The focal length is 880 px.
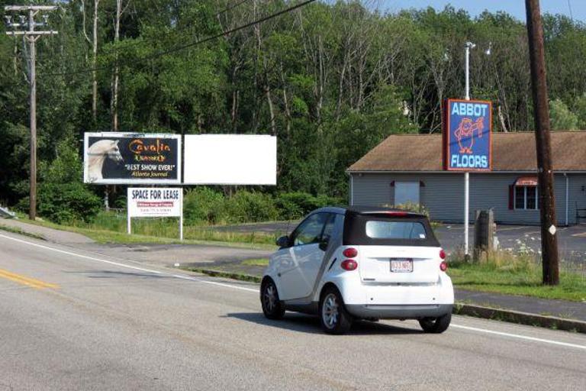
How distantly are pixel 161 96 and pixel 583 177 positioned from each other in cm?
3302

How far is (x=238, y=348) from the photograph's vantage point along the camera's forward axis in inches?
421

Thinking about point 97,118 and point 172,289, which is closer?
point 172,289

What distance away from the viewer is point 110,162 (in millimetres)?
46094

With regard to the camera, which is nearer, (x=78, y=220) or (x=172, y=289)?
(x=172, y=289)

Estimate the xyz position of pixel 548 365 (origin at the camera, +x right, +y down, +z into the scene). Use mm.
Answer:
(2917, 1934, 10055)

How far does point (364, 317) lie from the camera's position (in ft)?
38.9

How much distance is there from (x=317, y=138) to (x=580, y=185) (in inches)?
1029

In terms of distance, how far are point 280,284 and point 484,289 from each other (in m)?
5.76

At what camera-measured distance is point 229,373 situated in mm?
9141

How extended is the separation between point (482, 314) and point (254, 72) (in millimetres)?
60234

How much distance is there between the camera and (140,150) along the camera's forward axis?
45312mm

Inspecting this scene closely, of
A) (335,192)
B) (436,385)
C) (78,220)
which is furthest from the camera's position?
(335,192)

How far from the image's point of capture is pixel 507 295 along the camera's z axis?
16609 millimetres

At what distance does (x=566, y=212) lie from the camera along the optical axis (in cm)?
4944

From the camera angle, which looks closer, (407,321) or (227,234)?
(407,321)

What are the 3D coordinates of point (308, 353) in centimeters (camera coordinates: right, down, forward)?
(18, 187, 1041)

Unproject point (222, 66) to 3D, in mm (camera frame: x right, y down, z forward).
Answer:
(-5759, -10491, 72000)

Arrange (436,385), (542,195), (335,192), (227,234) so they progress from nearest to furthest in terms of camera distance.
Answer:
(436,385) < (542,195) < (227,234) < (335,192)

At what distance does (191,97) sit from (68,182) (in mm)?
17653

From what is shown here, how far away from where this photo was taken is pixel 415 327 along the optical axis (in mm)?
13336

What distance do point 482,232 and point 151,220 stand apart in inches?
1019

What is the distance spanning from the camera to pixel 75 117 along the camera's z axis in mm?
71688
